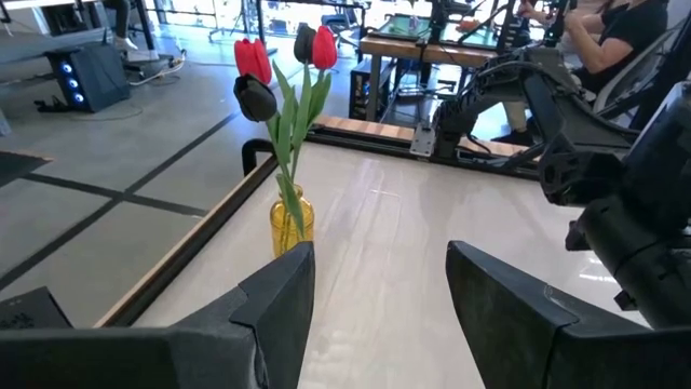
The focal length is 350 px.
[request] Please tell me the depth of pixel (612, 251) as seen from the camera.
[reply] About 25.5 cm.
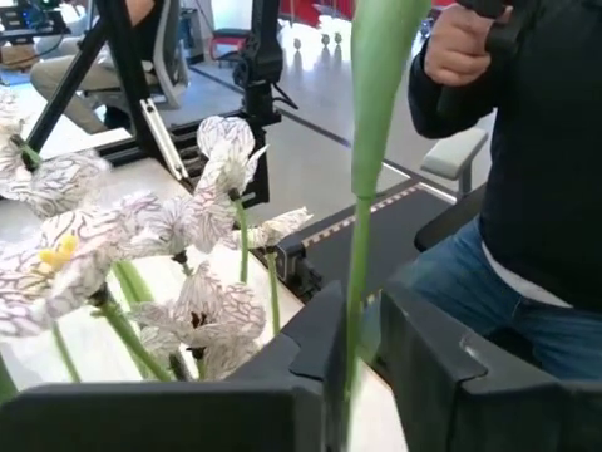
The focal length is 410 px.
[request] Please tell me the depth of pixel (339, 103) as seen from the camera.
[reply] About 373.0 cm.
